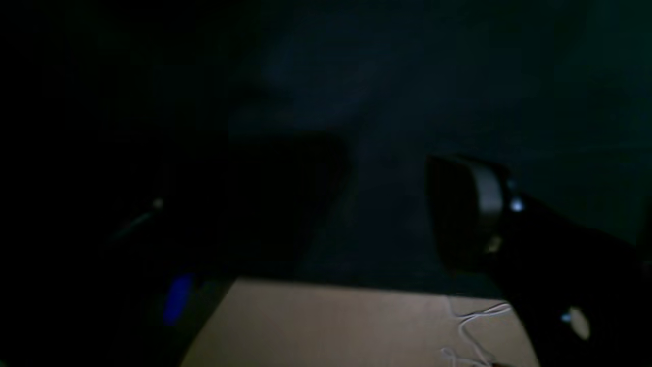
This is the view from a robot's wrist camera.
Of the two, the point at (341, 210) and the point at (371, 36), which one is farther back?
[A] the point at (341, 210)
[B] the point at (371, 36)
A
how far away is the point at (499, 66) from the camera in this shot
[A] 121 millimetres
[B] 83 millimetres
A
Work out which of the point at (391, 240) and the point at (495, 49) is closer to the camera.
[A] the point at (391, 240)
[B] the point at (495, 49)
B
Can you measure the point at (341, 210) to the point at (460, 133)?
[A] 506 millimetres
[B] 77 millimetres
[C] 270 millimetres
[D] 144 millimetres
B
Are the camera and the point at (606, 69) separated by more than 50 millimetres?
[A] No
[B] Yes
B
how far is the point at (391, 240) from the point at (606, 69) in real life
[A] 126 millimetres
[B] 250 millimetres
A
What's the z-distance of the point at (460, 133) from the camera?
[A] 62 millimetres
[B] 135 millimetres
B
